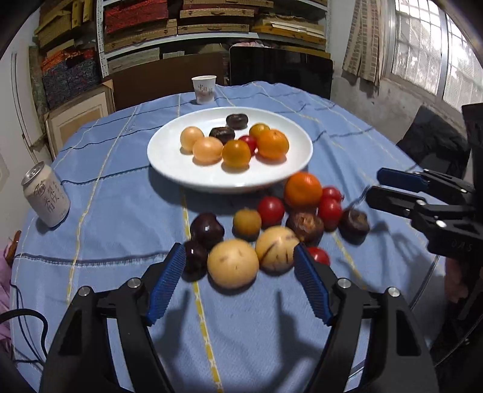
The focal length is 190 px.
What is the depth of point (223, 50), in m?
1.089
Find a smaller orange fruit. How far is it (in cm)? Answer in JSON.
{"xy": [236, 153], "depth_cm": 23.9}
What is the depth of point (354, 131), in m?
0.391
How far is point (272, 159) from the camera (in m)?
0.266
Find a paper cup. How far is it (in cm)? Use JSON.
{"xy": [204, 89], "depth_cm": 46.1}
